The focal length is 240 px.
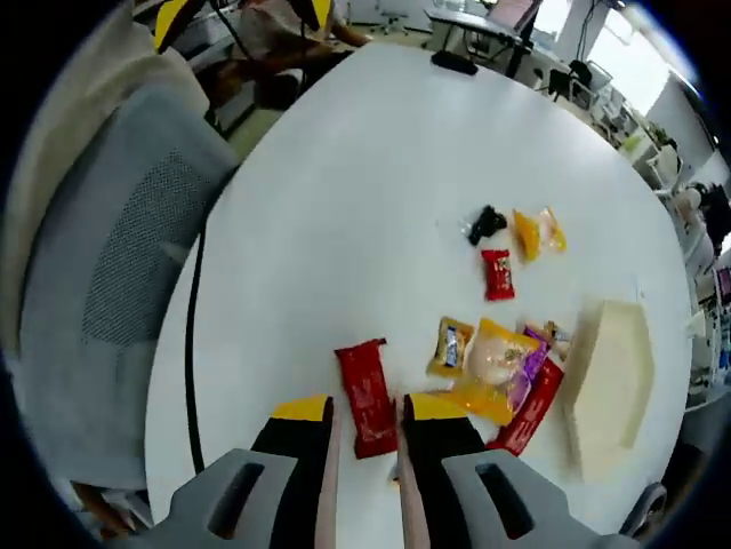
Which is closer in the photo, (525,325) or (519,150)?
(525,325)

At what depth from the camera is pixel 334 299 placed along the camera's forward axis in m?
0.180

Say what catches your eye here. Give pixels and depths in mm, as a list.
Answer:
- red snack packet (366, 395): 150 mm

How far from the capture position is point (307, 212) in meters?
0.202

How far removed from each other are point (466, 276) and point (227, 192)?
246 mm

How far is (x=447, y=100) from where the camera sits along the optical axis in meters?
0.273

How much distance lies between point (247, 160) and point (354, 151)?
0.123m

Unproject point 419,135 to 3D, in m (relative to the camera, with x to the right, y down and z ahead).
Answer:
(0.058, -0.172, 0.239)

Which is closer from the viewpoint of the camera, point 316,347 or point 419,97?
point 316,347

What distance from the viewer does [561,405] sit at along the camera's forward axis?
0.510ft

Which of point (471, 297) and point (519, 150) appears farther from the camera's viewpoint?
point (519, 150)

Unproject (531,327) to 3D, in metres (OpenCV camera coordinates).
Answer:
(0.140, 0.038, 0.174)

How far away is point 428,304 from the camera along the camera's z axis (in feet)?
0.596

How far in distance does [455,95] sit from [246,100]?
1.732 meters

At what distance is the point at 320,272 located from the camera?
7.32 inches

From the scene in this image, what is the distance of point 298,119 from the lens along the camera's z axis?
0.245 m

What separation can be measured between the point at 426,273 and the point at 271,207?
0.494ft

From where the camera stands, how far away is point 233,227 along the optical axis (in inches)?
7.75
